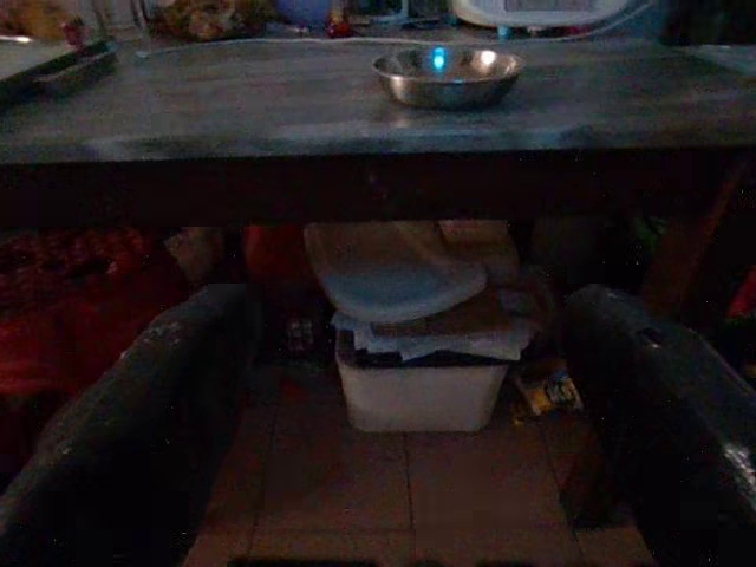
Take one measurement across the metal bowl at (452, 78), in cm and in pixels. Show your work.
Real span ≈ 12.2 cm
Edges: (379, 78), (516, 78)
Apparent span = 516 − 379 = 137 px
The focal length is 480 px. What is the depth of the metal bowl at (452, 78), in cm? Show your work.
Depth = focal length × real span ÷ apparent span = 480 × 12.2 ÷ 137 = 42.7 cm
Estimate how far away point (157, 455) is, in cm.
6.1
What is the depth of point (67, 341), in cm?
58.8
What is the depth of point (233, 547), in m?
0.784
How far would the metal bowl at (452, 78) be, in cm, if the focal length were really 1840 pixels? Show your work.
Depth = focal length × real span ÷ apparent span = 1840 × 12.2 ÷ 137 = 163.9 cm
